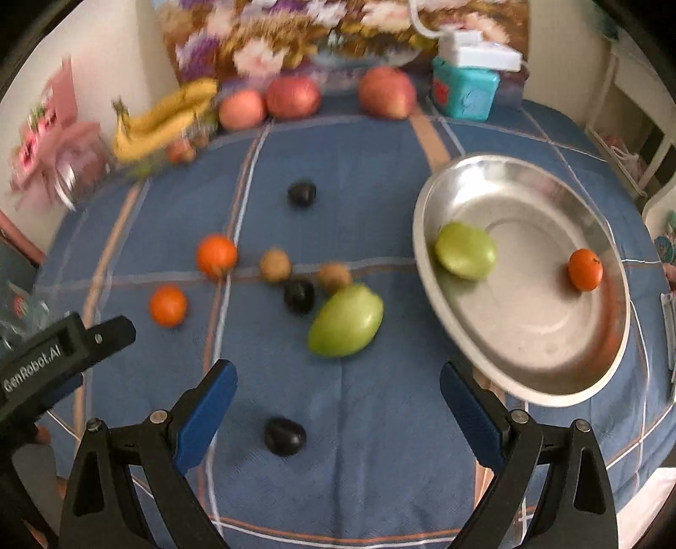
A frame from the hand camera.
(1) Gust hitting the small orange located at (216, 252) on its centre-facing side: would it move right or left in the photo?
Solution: left
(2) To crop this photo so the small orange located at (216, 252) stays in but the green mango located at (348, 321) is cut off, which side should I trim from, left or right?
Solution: right
